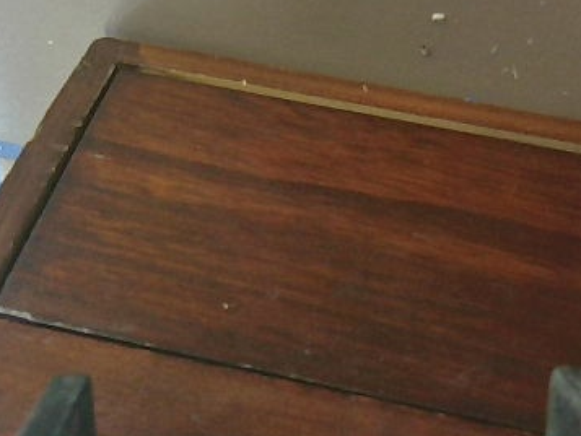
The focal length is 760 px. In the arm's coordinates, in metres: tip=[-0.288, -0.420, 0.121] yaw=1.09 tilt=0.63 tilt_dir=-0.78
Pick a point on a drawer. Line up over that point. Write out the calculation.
Drawer: at (384, 275)
Where the gripper would land: (386, 37)
Error right in the picture ≈ 0.010 m
Error up in the picture ≈ -0.020 m
Picture right, in the arm's axes = (cos(yaw), sin(yaw)) = (cos(1.09), sin(1.09)) = (0.462, 0.887)
Picture up, in the arm's axes = (-sin(yaw), cos(yaw)) = (-0.887, 0.462)
Move = error right × picture right + error up × picture up = 0.010 × (0.462, 0.887) + (-0.020) × (-0.887, 0.462) = (0.022, 0.000) m
New position = tip + move = (-0.288, -0.420) + (0.022, 0.000) = (-0.266, -0.420) m
Distance to move = √(0.022² + 0.000²) = 0.022 m
Lined up before moving (within 0.02 m)? 0.022 ≥ 0.02, so no
